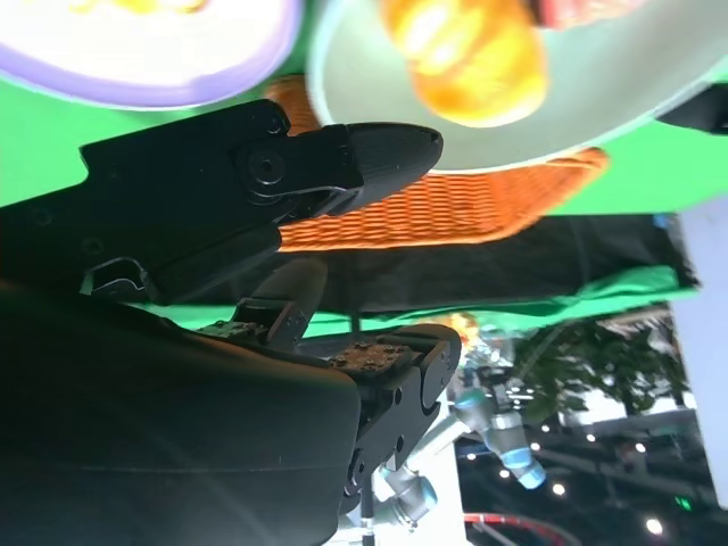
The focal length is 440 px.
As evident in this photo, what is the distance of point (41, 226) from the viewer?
0.200 ft

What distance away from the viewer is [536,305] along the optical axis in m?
1.018

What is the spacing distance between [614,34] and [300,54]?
19.4 cm

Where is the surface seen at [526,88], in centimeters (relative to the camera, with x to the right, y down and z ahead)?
(8.3, -9.8, 23.3)

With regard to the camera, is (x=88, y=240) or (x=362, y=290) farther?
(x=362, y=290)

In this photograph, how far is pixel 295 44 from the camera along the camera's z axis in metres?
0.284

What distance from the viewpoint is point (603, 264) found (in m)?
1.026

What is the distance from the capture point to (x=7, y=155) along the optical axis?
35.7cm

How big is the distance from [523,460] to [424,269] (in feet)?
1.954

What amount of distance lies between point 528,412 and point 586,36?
13.901 feet

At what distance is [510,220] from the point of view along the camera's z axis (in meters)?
0.459

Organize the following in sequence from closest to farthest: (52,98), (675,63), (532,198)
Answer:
(675,63) → (52,98) → (532,198)

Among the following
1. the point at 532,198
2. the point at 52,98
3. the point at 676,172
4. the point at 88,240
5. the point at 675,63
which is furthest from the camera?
the point at 676,172

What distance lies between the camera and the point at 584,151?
0.313 m

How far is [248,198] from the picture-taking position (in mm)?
79

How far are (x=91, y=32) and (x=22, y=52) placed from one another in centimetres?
4.9

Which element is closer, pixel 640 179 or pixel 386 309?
pixel 640 179

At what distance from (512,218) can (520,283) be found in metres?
0.560

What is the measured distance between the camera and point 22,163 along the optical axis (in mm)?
371

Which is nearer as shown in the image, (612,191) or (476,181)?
(476,181)

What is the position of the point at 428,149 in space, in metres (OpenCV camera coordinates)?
(0.014, -0.029, 0.105)

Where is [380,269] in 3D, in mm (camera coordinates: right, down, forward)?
(22, -6, 938)

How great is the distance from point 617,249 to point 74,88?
108.5cm
